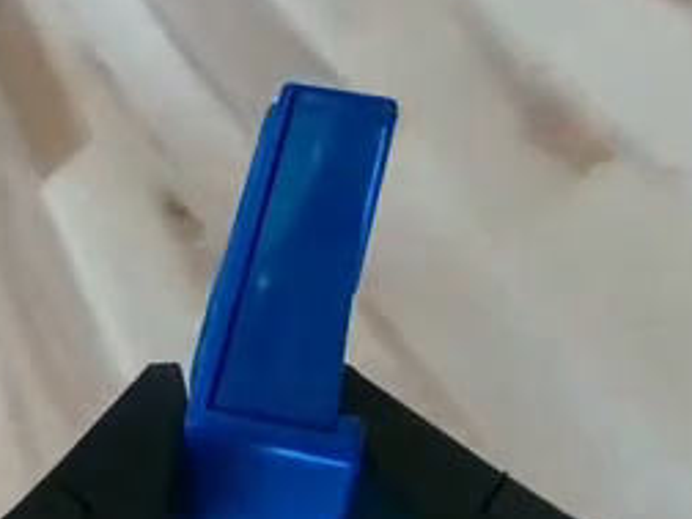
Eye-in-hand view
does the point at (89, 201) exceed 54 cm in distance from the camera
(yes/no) No.
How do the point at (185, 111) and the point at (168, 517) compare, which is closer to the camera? The point at (168, 517).
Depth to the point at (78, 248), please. Approx. 37 cm.
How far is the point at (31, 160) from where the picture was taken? Approx. 41 cm.
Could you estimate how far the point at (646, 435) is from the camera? Approx. 24 cm.
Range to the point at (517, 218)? Approx. 29 cm.
